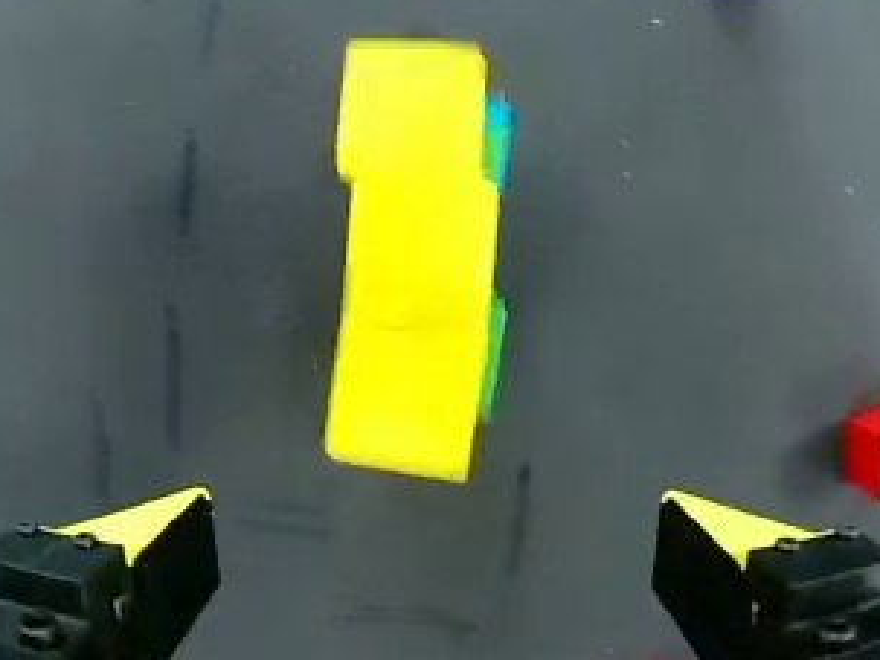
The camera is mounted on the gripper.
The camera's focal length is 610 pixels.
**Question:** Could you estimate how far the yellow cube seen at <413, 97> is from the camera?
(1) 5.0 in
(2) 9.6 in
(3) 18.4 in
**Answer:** 1

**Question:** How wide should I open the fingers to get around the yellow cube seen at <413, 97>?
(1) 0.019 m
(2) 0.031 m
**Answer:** 2

